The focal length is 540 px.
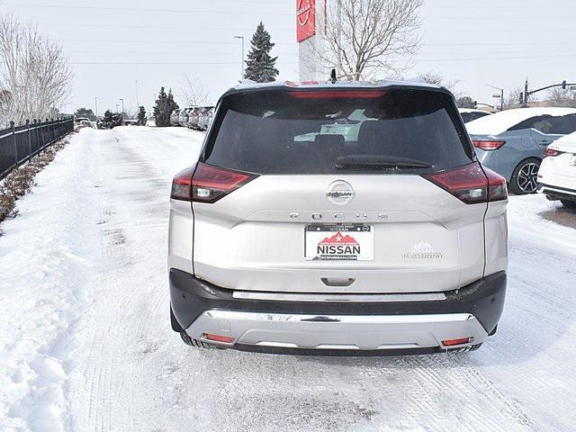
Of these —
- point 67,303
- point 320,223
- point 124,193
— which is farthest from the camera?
point 124,193

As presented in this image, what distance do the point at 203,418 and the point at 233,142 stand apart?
148 centimetres

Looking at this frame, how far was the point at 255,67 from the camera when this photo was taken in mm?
72312

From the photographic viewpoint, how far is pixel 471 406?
294 cm

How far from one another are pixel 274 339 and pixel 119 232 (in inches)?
201

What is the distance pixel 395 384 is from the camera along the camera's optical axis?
321 cm

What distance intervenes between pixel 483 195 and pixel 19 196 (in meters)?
9.38

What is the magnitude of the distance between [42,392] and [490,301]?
2495 millimetres

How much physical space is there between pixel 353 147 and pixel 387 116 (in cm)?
29

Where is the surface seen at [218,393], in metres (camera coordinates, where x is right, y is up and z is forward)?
(-0.40, -1.03, 3.09)

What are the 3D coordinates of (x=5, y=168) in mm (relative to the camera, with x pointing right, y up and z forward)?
(-6259, 1048, 11898)

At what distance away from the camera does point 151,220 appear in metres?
8.09

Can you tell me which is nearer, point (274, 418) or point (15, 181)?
point (274, 418)

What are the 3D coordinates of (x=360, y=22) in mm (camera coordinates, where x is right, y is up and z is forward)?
(3307, 8813, 24484)

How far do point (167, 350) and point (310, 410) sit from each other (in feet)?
4.00

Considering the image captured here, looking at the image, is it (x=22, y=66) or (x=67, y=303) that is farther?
(x=22, y=66)

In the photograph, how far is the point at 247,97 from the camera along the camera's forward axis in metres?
3.01

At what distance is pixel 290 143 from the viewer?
2.84m

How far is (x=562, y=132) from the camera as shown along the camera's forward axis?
412 inches

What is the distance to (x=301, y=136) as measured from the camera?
2.85m

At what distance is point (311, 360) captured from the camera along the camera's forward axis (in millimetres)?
3521

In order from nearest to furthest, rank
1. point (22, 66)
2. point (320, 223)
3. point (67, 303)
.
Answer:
point (320, 223)
point (67, 303)
point (22, 66)
